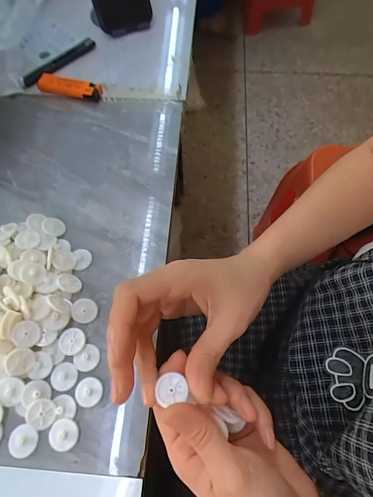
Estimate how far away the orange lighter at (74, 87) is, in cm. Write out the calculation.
Opposite edges: (37, 81), (102, 94)
Physical size ≈ 8.6 cm
Size in the image = sqrt((102 - 37)^2 + (94 - 81)^2) = 66 px
Focal length ≈ 320 px
Depth = focal length * physical size / size in the image = 320 * 8.6 / 66 = 41.7 cm
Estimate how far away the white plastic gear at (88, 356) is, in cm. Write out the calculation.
Opposite edges: (77, 369), (98, 348)
Physical size ≈ 2.4 cm
Size in the image = sqrt((98 - 77)^2 + (369 - 348)^2) = 30 px
Depth = focal length * physical size / size in the image = 320 * 2.4 / 30 = 25.6 cm
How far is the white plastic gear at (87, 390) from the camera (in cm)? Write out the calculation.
Opposite edges: (89, 377), (89, 408)
Physical size ≈ 2.5 cm
Size in the image = 408 - 377 = 31 px
Depth = focal length * physical size / size in the image = 320 * 2.5 / 31 = 25.8 cm
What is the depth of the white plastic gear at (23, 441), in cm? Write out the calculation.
Opposite edges: (23, 424), (23, 458)
Physical size ≈ 2.6 cm
Size in the image = 458 - 424 = 34 px
Depth = focal length * physical size / size in the image = 320 * 2.6 / 34 = 24.5 cm
